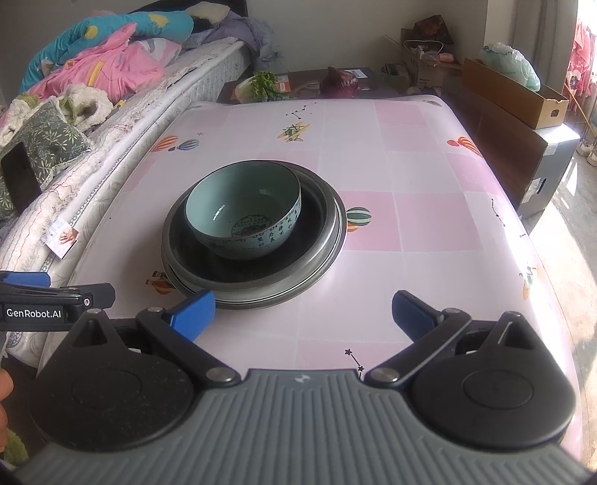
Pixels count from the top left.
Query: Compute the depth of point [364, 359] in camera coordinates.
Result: 216 millimeters
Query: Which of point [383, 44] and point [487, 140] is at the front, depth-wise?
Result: Point [487, 140]
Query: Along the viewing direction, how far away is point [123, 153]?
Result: 545 millimeters
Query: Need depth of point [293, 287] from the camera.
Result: 225 millimeters
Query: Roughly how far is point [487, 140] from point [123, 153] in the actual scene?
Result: 1181 millimeters
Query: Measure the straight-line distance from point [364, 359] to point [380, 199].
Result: 203 millimeters
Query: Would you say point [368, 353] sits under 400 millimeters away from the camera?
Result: Yes
